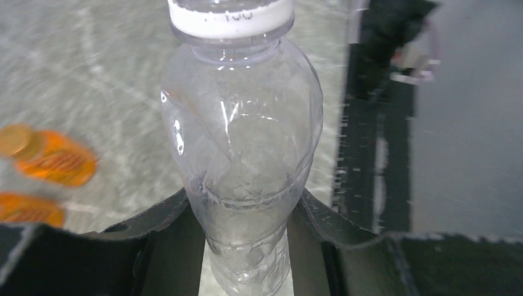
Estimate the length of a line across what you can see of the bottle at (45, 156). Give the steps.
True span: about 6.2 cm
Edge pixels: (40, 178), (52, 131)
Span in the image = sqrt((52 - 40)^2 + (178 - 131)^2) = 49 px
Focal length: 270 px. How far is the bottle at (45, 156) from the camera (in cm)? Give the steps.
Depth = focal length * true span / span in the image = 270 * 6.2 / 49 = 34.2 cm
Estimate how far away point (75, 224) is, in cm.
37.5
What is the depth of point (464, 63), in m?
0.50
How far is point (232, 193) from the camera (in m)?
0.08
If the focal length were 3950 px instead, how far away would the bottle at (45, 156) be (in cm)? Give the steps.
Depth = focal length * true span / span in the image = 3950 * 6.2 / 49 = 499.8 cm
